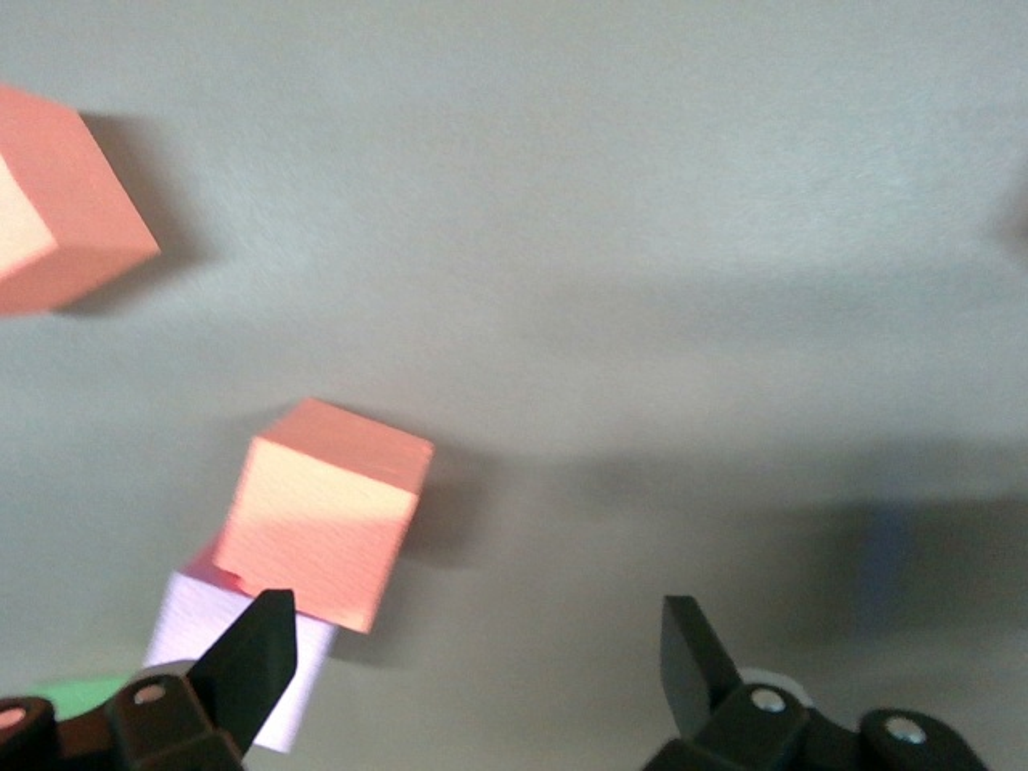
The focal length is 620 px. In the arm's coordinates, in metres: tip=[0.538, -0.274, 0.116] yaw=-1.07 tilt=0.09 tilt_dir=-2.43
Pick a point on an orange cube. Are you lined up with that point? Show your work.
Orange cube: at (322, 506)
Where the gripper would land: (491, 481)
Error right in the image ≈ -0.058 m
Error up in the image ≈ 0.012 m (measured in the arm's xy plane; from this camera angle, the point appears below the landing spot)
Image right, in the arm's axes = (cos(yaw), sin(yaw)) = (cos(-1.07), sin(-1.07)) = (0.480, -0.877)
Image up, in the arm's axes = (-sin(yaw), cos(yaw)) = (0.877, 0.480)
Move = error right × image right + error up × image up = -0.058 × (0.480, -0.877) + 0.012 × (0.877, 0.480) = (-0.017, 0.057) m
Target = tip + move = (0.538, -0.274) + (-0.017, 0.057) = (0.521, -0.217) m
Length of the move = √((-0.017)² + 0.057²) = 0.059 m
Lined up (within 0.02 m)? 0.059 ≥ 0.02, so no
